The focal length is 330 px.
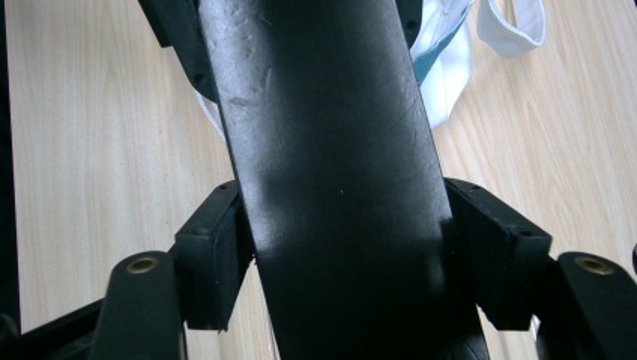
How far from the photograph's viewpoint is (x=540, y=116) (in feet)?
1.023

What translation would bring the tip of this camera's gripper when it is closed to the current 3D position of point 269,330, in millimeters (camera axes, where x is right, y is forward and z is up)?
(-44, 125, -104)

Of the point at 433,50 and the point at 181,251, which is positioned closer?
the point at 181,251

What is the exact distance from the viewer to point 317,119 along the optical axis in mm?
82

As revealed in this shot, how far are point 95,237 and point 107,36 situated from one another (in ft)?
0.514

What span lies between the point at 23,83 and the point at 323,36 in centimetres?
27.2

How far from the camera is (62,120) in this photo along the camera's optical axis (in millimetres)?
239

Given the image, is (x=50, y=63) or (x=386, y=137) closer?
(x=386, y=137)

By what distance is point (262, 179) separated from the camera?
0.081 meters

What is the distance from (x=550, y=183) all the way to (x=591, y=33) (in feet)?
0.582

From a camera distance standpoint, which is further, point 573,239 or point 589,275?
point 573,239

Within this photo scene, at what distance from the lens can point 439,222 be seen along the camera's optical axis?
8.0cm

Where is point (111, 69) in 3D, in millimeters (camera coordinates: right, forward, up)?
(-160, 252, 85)

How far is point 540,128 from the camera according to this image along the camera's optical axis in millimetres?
309

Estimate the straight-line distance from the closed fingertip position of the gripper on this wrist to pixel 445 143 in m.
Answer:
0.208

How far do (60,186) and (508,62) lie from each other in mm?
398

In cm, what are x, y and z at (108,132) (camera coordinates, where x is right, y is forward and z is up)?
(-15.6, 24.3, 3.5)

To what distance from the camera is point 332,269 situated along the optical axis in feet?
0.268

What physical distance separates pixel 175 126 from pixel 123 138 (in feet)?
0.123

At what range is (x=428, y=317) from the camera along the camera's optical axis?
82 millimetres

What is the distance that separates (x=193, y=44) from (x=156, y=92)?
19.8cm

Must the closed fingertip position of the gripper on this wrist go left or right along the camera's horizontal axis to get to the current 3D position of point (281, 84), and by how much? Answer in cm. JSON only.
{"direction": "left", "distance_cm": 1.8}

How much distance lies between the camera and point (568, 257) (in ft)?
0.213

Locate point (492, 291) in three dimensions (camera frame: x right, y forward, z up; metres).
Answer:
(0.038, 0.070, -0.024)

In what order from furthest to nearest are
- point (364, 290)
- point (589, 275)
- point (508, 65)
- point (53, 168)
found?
point (508, 65), point (53, 168), point (364, 290), point (589, 275)

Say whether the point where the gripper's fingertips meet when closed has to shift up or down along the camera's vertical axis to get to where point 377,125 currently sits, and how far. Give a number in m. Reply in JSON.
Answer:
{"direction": "up", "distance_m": 0.020}

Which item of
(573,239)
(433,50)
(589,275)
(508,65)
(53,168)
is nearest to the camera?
(589,275)
